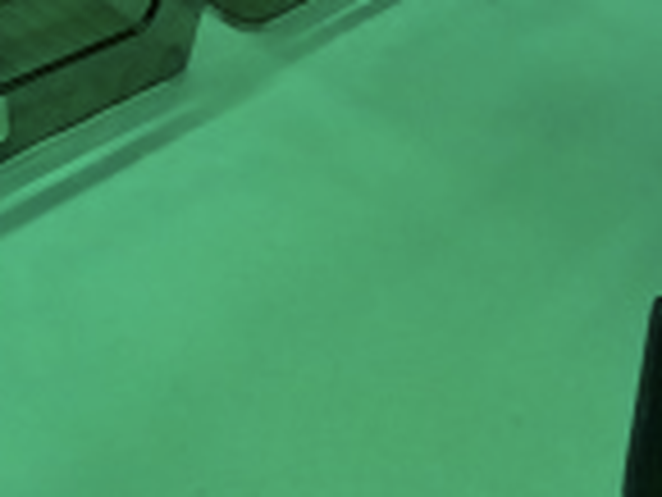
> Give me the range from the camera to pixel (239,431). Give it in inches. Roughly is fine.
10
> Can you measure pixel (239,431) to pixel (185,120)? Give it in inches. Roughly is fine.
5
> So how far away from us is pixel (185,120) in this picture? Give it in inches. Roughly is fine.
13
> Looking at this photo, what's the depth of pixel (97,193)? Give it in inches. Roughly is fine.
12
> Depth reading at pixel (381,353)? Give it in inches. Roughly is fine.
11
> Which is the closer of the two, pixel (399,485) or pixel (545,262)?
pixel (399,485)
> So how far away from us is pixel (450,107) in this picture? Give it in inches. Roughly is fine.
15
